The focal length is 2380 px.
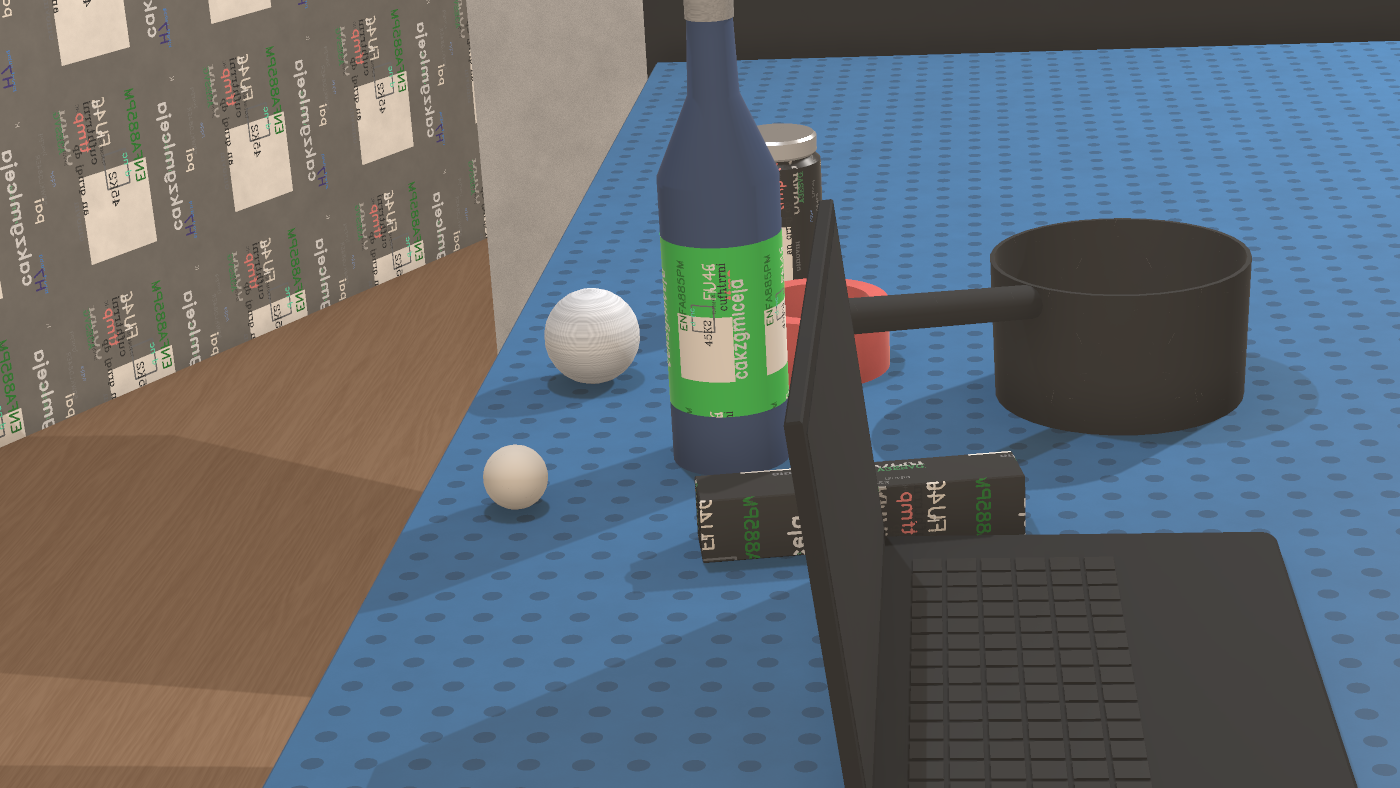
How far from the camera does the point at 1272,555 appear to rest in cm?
131.9

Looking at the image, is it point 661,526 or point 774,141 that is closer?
point 661,526

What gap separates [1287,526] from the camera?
1.382 metres

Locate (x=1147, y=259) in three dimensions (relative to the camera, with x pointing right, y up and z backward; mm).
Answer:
(310, 93, -1648)

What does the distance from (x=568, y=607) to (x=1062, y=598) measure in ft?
0.898

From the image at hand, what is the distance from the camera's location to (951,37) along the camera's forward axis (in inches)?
101.02

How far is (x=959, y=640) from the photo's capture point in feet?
4.069

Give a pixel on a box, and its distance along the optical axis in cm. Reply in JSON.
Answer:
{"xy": [905, 496], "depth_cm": 137.3}

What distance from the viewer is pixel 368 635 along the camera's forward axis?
1313 millimetres

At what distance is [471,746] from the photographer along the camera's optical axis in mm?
1189

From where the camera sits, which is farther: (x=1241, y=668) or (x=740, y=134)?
(x=740, y=134)

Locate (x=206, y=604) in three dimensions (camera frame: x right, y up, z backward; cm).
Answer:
(-73.3, -31.3, -354.1)

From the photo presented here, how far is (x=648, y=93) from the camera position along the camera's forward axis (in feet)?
8.128

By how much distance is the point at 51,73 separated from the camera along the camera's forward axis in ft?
13.656

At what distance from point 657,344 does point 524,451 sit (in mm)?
304

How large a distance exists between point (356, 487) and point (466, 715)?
2.753 metres

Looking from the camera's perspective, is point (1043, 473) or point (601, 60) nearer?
point (1043, 473)

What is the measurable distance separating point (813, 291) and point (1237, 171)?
3.371 ft
